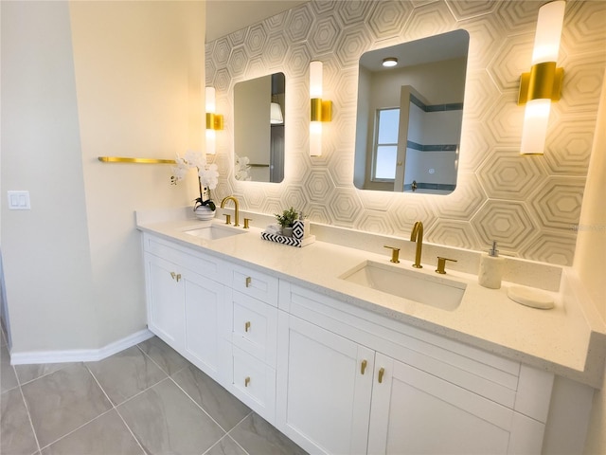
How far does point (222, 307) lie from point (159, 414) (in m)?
0.65

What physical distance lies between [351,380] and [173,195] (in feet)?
6.06

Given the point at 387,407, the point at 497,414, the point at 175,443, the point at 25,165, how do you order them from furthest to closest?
the point at 25,165
the point at 175,443
the point at 387,407
the point at 497,414

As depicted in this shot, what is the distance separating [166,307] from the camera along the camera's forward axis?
6.61 ft

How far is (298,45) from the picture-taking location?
181cm

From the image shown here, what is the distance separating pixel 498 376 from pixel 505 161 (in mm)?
859

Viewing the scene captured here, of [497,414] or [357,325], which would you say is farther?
[357,325]

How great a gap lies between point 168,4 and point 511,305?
104 inches

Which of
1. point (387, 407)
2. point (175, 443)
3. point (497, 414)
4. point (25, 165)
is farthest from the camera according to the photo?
point (25, 165)

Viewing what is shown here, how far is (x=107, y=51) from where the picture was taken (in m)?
1.80

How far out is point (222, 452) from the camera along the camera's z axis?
1381 millimetres

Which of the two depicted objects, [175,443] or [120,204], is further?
[120,204]

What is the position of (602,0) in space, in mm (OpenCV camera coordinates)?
(1030, -779, 1026)

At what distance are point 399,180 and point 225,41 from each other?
5.57 ft

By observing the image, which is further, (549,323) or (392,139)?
(392,139)

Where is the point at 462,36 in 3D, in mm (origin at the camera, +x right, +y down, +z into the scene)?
(689, -824, 1290)

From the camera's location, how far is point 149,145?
2080mm

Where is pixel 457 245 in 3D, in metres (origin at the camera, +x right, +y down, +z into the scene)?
(0.72, 0.08, 1.39)

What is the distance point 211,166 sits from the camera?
2.18m

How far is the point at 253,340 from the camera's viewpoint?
4.78 feet

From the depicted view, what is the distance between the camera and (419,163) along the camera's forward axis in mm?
1452

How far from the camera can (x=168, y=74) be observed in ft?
6.97

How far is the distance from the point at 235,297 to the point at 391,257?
819 millimetres
